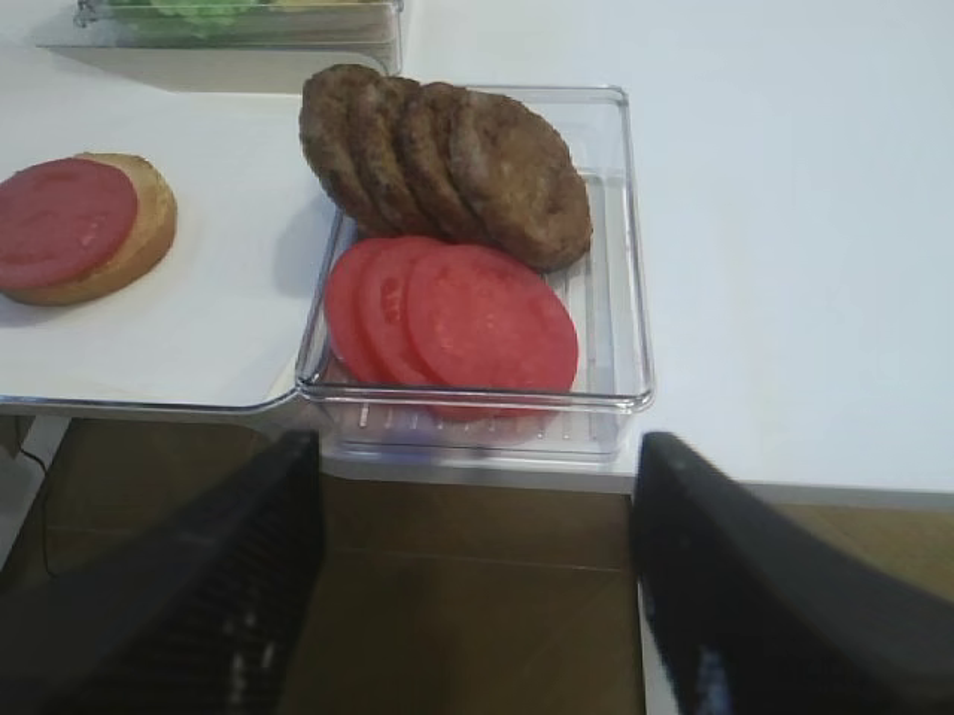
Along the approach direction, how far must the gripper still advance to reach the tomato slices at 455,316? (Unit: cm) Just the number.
17.5
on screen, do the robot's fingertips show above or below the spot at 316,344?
below
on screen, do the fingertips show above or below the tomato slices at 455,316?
below
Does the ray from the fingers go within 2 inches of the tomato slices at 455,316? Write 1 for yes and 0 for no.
1
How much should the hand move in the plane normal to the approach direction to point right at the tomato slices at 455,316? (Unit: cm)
left: 0.9, down: 3.4
